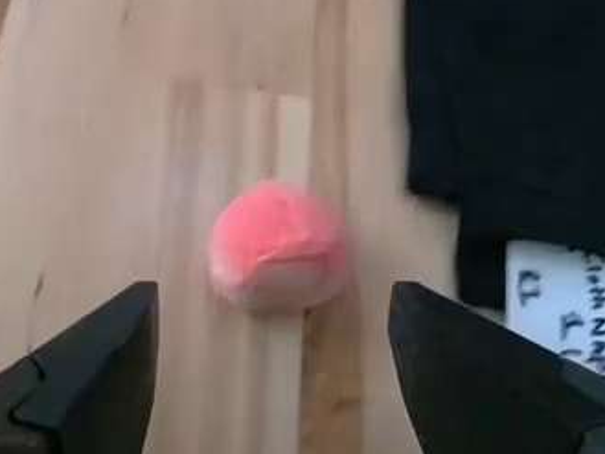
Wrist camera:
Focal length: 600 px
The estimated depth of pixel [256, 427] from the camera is 14.2 cm.
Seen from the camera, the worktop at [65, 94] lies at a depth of 15.4 cm.
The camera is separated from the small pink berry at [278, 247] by 12.4 cm.
